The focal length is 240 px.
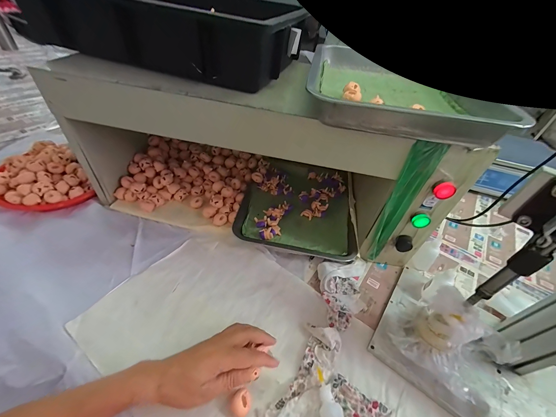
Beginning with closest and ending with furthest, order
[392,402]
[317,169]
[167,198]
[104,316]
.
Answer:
[392,402]
[104,316]
[167,198]
[317,169]

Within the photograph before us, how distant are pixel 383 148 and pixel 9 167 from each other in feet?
2.44

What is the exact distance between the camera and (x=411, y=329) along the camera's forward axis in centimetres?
39.9

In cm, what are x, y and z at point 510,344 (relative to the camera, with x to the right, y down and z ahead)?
(32.3, 18.9, 33.7)

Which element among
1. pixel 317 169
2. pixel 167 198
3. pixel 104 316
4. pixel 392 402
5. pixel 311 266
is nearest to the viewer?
pixel 392 402

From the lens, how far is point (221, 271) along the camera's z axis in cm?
45.8

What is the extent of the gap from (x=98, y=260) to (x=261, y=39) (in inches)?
18.22

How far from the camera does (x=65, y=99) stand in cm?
38.6

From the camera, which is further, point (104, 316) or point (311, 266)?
point (311, 266)

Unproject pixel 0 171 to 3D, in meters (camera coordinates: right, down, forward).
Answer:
(-0.588, -0.079, 0.513)

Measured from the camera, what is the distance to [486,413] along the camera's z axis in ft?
1.10

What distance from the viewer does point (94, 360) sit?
34.5cm

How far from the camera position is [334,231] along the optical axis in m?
0.54

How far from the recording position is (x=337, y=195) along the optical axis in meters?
0.63

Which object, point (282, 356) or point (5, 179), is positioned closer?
point (282, 356)

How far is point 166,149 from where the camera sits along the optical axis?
2.067 ft

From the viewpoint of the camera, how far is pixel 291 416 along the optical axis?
1.009 feet

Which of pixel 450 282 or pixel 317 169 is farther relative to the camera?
pixel 317 169

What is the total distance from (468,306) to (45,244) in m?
0.68

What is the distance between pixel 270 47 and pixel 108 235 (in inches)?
17.65

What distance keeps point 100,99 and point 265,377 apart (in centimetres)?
55.0

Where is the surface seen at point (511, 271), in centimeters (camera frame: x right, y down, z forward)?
(25.4, 6.8, 26.4)

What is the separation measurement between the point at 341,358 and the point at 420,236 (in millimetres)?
254
